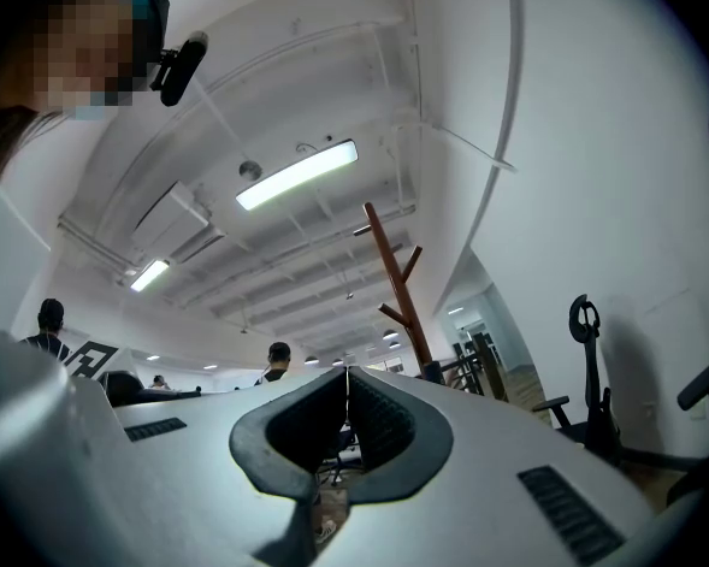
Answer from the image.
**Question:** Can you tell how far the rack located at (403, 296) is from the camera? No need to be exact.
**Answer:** approximately 0.4 metres

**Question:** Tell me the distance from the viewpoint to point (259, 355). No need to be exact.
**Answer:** approximately 5.1 metres

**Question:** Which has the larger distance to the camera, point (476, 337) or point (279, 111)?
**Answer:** point (476, 337)

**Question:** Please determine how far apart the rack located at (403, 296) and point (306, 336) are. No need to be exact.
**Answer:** approximately 5.5 metres

